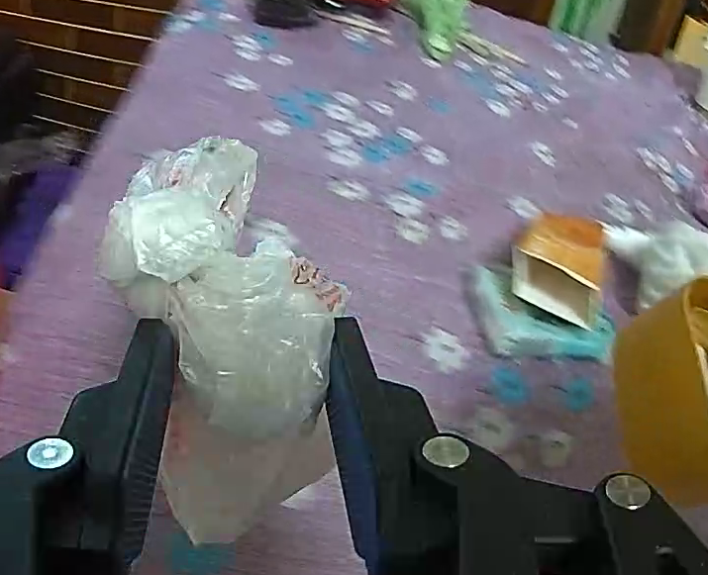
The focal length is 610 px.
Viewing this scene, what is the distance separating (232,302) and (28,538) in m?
0.06

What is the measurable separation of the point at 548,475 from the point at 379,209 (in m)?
0.19

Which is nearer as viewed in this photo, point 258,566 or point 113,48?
point 258,566

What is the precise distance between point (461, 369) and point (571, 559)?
0.737 ft

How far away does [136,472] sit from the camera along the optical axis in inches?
3.18

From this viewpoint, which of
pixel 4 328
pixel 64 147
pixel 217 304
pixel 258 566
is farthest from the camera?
pixel 64 147

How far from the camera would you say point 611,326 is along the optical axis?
32.2cm

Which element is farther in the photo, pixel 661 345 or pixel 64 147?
pixel 64 147

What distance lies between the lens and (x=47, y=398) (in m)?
0.22

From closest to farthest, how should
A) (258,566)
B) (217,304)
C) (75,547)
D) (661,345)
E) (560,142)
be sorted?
(75,547)
(217,304)
(661,345)
(258,566)
(560,142)

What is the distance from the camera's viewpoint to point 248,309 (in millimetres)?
113

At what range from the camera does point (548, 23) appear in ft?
3.19

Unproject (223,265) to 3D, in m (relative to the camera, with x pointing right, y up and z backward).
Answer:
(-0.026, 0.004, -0.118)

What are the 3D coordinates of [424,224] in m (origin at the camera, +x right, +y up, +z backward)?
(0.044, 0.039, -0.379)

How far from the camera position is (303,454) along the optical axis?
4.72 inches

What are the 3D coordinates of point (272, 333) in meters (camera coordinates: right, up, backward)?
(-0.015, -0.009, -0.113)

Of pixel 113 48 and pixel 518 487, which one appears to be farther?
pixel 113 48

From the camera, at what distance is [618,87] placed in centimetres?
70.8

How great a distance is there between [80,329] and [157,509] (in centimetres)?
9.3

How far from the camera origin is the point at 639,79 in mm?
765

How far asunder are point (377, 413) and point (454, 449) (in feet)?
0.05

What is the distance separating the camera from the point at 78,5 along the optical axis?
883 millimetres

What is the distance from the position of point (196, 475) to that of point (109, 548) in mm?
60
